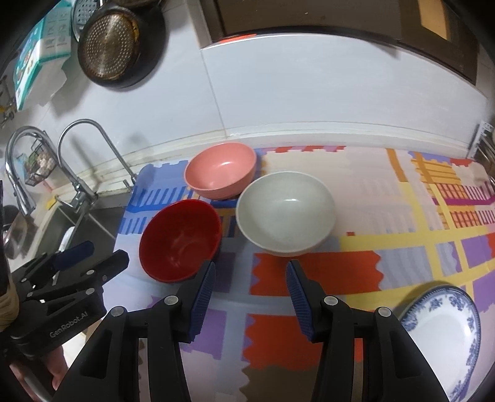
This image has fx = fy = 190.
(1) Is the white bowl located at (x=286, y=211) narrow enough to go between the gripper's fingers at their full opening of 5 cm?
A. No
B. Yes
Solution: A
(2) Which way must the white bowl located at (x=286, y=211) move to reach the red bowl located at (x=182, y=236), left or right?
A. right
B. left
Solution: B
(3) When the pink bowl located at (x=219, y=173) is moved to the red bowl located at (x=182, y=236), is the motion up or down in the image?
A. down
B. up
Solution: A
(4) How far should the pink bowl located at (x=219, y=173) move left/right, up/down and forward/back, in the camera's frame, to reach where the white bowl located at (x=286, y=211) is?
A. 11 cm to the left / 7 cm up / 7 cm back
B. 11 cm to the right / 7 cm up / 7 cm back
C. 11 cm to the right / 7 cm down / 7 cm back
D. 11 cm to the left / 7 cm down / 7 cm back
Solution: C
